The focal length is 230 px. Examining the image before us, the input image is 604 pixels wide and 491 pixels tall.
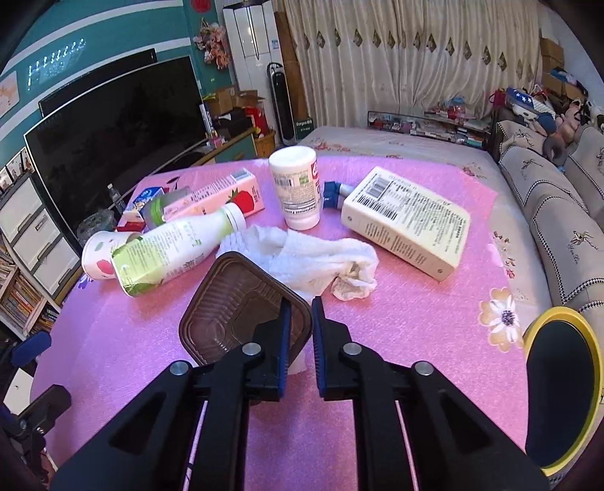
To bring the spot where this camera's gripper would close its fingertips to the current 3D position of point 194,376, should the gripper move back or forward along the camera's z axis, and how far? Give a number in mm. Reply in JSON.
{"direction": "back", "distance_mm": 64}

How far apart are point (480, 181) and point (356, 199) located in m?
1.557

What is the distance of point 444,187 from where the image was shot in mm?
252

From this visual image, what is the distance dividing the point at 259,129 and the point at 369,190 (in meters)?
2.158

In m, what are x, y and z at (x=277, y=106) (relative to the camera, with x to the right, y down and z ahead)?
(-0.217, -1.375, 1.971)

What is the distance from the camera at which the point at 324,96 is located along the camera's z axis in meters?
2.237

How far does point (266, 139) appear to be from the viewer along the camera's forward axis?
206.9 cm

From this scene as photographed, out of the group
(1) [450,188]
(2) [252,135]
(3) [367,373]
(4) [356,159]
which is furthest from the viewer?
(2) [252,135]

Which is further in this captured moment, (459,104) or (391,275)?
(459,104)

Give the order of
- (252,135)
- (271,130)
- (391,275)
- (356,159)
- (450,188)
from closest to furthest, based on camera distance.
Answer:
(391,275)
(450,188)
(356,159)
(252,135)
(271,130)

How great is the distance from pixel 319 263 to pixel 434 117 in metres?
2.404

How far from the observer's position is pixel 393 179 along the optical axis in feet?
0.703

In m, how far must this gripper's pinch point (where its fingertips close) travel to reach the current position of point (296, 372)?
0.054

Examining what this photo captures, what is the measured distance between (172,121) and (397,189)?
6.093 feet

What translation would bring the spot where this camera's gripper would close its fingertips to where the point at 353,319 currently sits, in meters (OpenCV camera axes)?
(0.041, 0.020, 0.043)

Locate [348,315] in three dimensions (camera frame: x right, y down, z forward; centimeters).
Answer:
(3.9, 5.4, 17.6)

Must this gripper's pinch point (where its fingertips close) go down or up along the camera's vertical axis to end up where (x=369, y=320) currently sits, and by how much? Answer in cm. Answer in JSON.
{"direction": "down", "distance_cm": 2.1}

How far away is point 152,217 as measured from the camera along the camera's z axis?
0.262 meters

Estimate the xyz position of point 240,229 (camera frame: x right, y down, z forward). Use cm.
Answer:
(-6.3, -1.9, 24.2)

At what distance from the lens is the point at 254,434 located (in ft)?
0.387

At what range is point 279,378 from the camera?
2.59 inches

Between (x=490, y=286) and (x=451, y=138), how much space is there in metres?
2.159

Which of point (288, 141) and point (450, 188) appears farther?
point (288, 141)

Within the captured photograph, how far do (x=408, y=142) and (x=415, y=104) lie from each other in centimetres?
80.0

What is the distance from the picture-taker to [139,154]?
4.163 ft

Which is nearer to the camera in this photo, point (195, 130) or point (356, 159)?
point (356, 159)

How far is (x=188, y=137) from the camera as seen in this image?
5.205 ft
